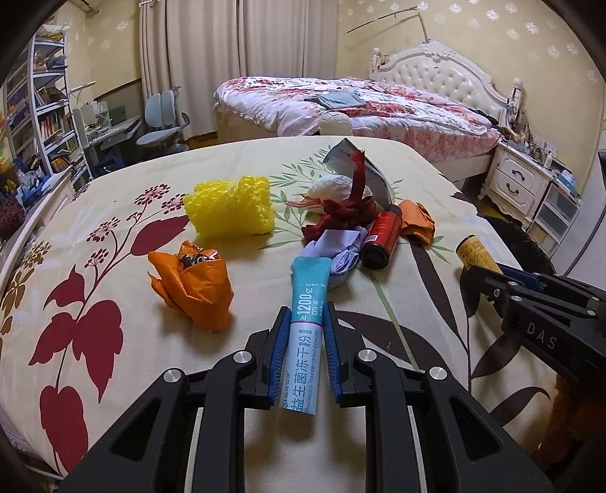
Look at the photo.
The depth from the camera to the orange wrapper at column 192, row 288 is 11.8 cm.
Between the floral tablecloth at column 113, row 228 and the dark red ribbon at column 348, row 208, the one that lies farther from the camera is the floral tablecloth.
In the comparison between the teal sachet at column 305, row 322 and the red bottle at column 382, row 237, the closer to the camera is the teal sachet.
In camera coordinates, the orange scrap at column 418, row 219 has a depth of 19.5 cm.
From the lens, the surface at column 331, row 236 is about 16.6 cm away.
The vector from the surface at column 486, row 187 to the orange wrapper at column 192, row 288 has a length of 211.0 cm.
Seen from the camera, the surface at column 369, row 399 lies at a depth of 6.2 cm.
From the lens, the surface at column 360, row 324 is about 14.0 cm away.
